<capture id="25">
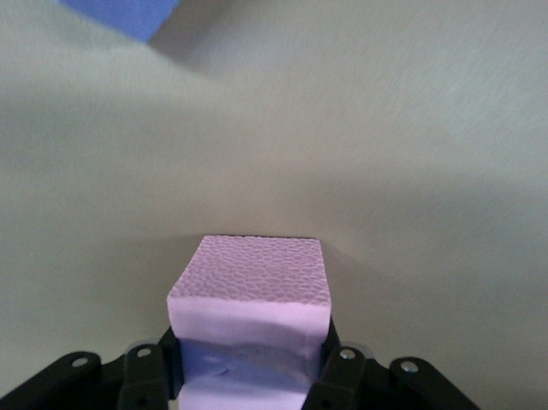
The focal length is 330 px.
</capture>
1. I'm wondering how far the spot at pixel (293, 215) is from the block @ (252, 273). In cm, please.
4.6 centimeters
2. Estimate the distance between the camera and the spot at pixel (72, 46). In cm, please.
15.2 centimeters
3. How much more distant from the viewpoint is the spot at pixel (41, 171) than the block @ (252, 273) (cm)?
3.6 centimeters
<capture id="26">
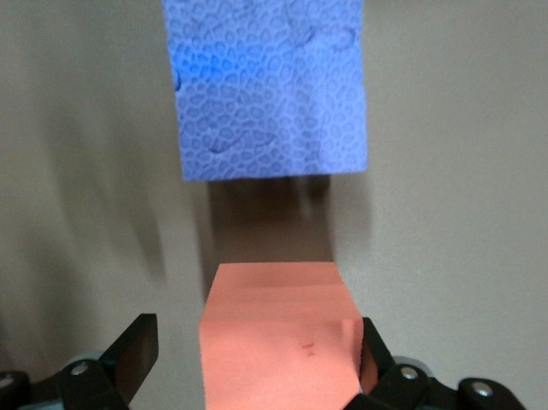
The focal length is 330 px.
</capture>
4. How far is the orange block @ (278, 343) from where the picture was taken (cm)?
12.5 centimeters
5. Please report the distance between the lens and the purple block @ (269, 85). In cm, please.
10.3 centimeters
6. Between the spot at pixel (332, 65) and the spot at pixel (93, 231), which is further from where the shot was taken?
The spot at pixel (93, 231)
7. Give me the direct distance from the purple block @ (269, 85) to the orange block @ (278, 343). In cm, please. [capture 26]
9.2 centimeters
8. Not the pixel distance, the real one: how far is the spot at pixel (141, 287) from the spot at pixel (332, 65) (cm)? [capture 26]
15.0 centimeters
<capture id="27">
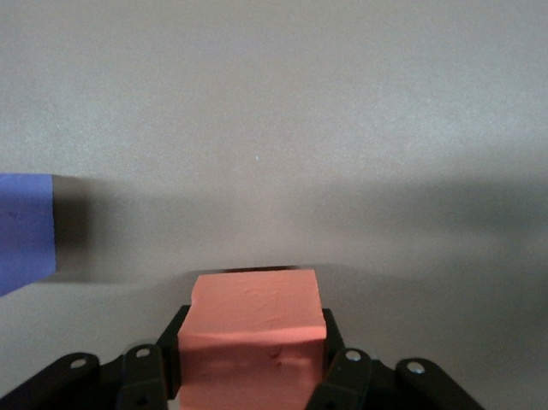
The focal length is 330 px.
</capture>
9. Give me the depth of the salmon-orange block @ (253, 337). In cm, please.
12.1 centimeters
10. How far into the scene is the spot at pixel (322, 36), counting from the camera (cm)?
18.4 centimeters
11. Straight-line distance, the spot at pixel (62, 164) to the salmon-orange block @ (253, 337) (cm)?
15.0 centimeters
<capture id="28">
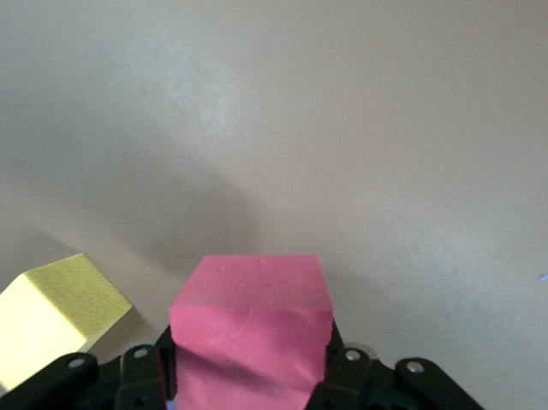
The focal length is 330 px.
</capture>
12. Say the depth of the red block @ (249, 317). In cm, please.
11.9 centimeters
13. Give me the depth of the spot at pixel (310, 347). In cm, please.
12.2 centimeters
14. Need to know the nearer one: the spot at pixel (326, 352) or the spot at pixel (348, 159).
The spot at pixel (326, 352)
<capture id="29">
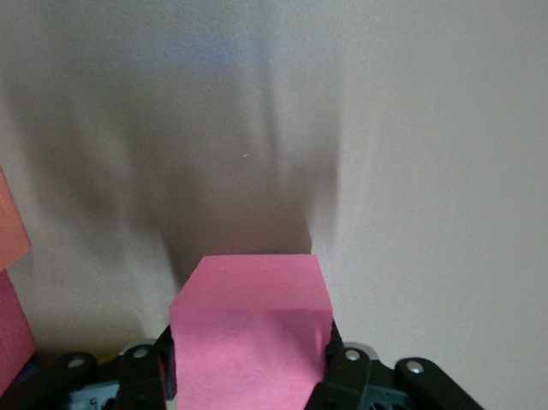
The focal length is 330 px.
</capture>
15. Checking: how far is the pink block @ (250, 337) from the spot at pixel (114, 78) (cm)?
12.0 centimeters
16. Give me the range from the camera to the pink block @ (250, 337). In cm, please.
11.5 centimeters
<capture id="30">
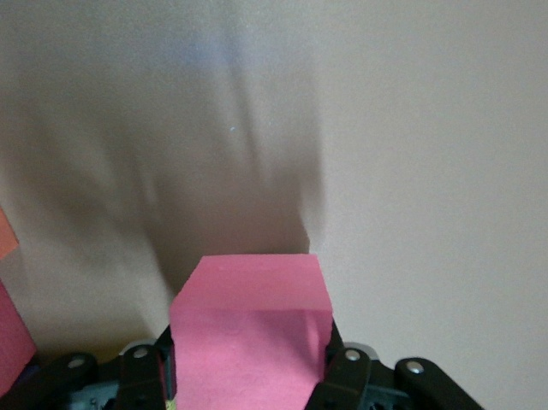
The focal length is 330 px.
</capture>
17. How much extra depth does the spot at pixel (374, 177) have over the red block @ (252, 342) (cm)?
5.6 centimeters
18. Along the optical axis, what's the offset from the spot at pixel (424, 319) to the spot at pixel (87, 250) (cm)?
-4.9 centimeters
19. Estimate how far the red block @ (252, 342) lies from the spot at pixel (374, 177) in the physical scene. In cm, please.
10.3 centimeters
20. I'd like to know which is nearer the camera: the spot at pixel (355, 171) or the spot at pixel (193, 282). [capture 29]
The spot at pixel (193, 282)
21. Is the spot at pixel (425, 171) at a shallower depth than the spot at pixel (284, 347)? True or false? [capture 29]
False
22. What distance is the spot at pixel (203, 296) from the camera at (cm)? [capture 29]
12.3 centimeters
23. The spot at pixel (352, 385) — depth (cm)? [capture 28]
9.4 centimeters
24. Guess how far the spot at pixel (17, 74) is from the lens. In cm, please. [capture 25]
15.7 centimeters
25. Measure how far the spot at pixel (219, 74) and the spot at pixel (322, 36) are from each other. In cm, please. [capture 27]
6.1 centimeters
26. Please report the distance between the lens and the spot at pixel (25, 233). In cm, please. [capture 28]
26.3 centimeters
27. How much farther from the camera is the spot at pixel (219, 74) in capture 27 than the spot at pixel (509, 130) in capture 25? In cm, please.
3.1 centimeters
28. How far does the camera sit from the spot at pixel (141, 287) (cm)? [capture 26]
18.2 centimeters
